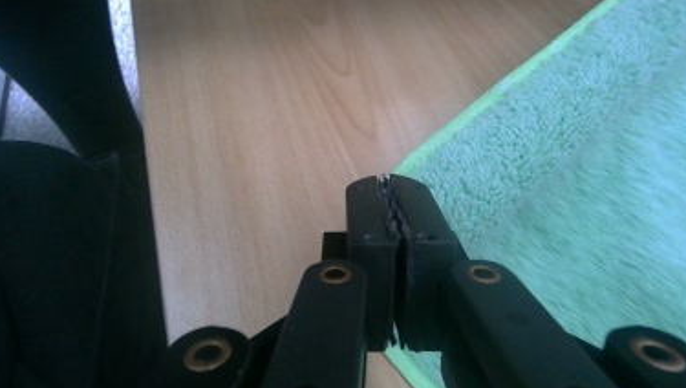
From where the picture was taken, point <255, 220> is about 0.163m away.
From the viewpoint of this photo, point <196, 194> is 0.170m away.
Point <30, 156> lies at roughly 0.205m from the camera.
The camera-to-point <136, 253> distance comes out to 0.178m.
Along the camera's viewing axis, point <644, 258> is 0.140m out.
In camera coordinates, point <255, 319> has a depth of 0.145m.
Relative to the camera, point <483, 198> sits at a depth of 0.150m.
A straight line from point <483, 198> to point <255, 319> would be 0.096m long.
